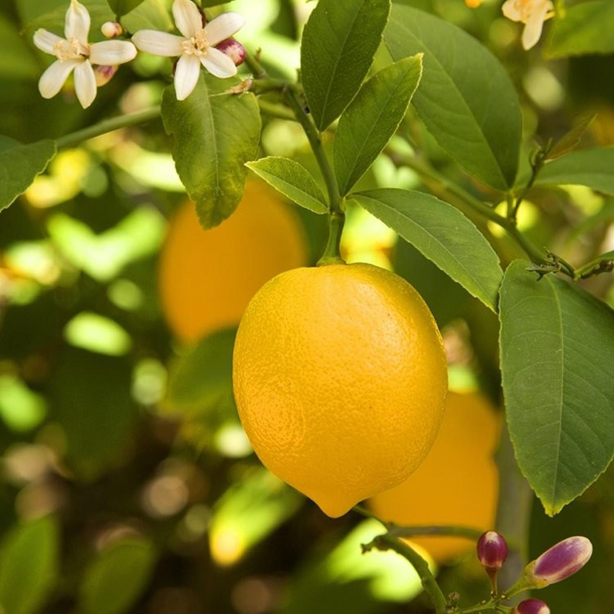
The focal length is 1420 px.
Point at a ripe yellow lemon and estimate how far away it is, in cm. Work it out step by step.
Position in the image: (339, 380)
Endpoints: (328, 265), (350, 507)
Apparent span = sqrt((350 - 328)^2 + (507 - 265)^2) = 243 px
Actual span: about 7.6 cm
Depth = focal length * actual span / apparent span = 1420 * 7.6 / 243 = 44.4 cm
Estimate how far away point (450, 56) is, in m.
0.541
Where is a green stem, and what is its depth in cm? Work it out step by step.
Position in the image: (316, 151)
Endpoints: (288, 88), (341, 212)
Apparent span = sqrt((341 - 288)^2 + (212 - 88)^2) = 135 px
Actual span: about 4.6 cm
Depth = focal length * actual span / apparent span = 1420 * 4.6 / 135 = 48.4 cm
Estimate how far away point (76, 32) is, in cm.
47.7
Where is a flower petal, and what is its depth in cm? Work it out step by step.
Position in the image: (158, 43)
Endpoints: (132, 37), (183, 48)
Apparent span = sqrt((183 - 132)^2 + (48 - 37)^2) = 52 px
Actual span: about 1.7 cm
Depth = focal length * actual span / apparent span = 1420 * 1.7 / 52 = 46.4 cm
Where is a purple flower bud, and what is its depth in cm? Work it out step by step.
Position in the image: (561, 560)
Endpoints: (533, 578), (590, 543)
Apparent span = sqrt((590 - 533)^2 + (578 - 543)^2) = 67 px
Actual span: about 2.2 cm
Depth = focal length * actual span / apparent span = 1420 * 2.2 / 67 = 46.6 cm
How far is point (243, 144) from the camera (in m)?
0.477
